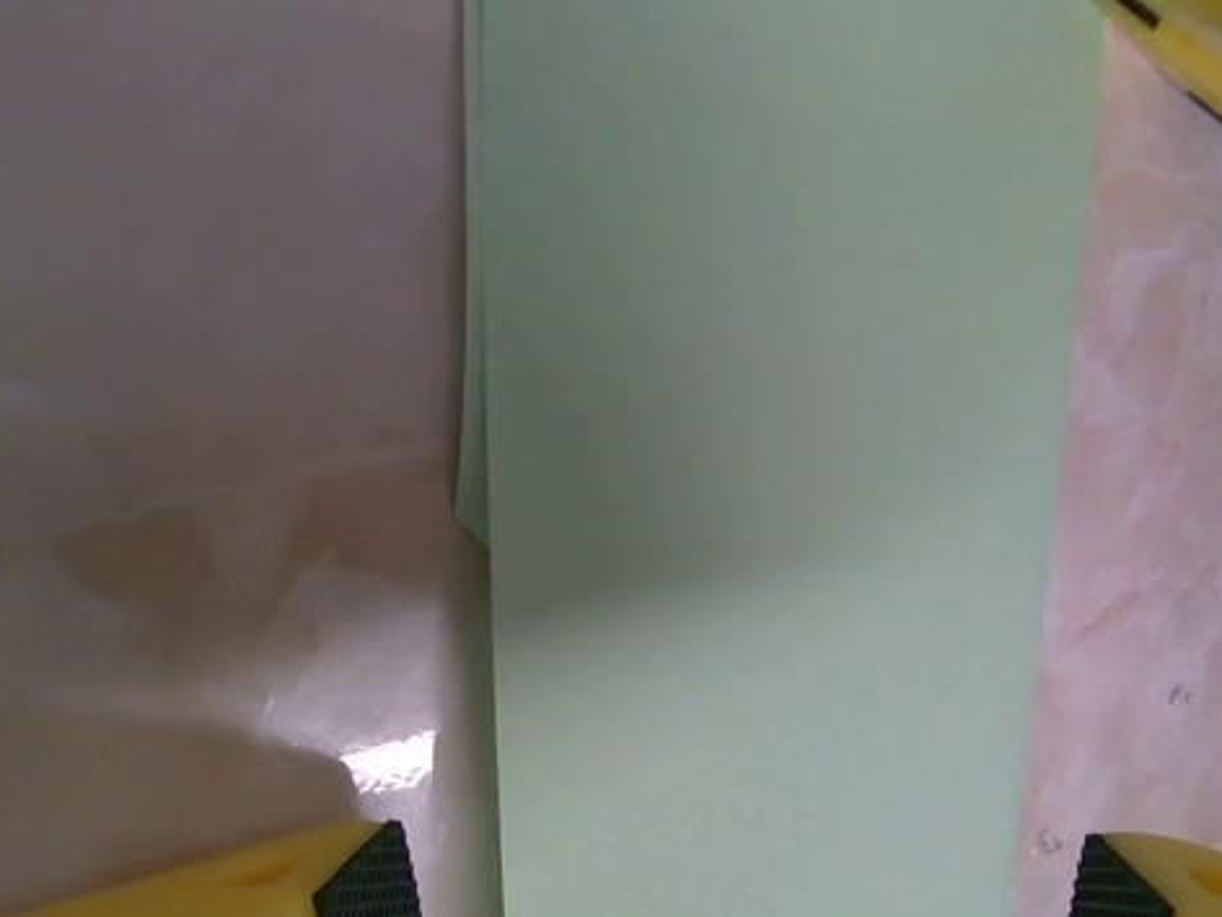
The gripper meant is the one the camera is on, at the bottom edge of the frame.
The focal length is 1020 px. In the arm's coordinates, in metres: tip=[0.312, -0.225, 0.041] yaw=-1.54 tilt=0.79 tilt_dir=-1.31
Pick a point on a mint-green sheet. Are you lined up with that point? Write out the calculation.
Mint-green sheet: pixel (785, 110)
Where the gripper would land if lowered vertically: (580, 770)
Gap right in the image ≈ 0.028 m
Gap up in the image ≈ 0.069 m
Image right, in the arm's axes = (cos(yaw), sin(yaw)) = (cos(-1.54), sin(-1.54)) = (0.031, -1.000)
Image up, in the arm's axes = (-sin(yaw), cos(yaw)) = (1.000, 0.031)
Move = gap right × image right + gap up × image up = 0.028 × (0.031, -1.000) + 0.069 × (1.000, 0.031) = (0.070, -0.026) m
Target = tip + move = (0.312, -0.225) + (0.070, -0.026) = (0.382, -0.251) m
Distance to move = √(0.070² + (-0.026)²) = 0.075 m
Lined up (within 0.02 m)? 0.075 ≥ 0.02, so no
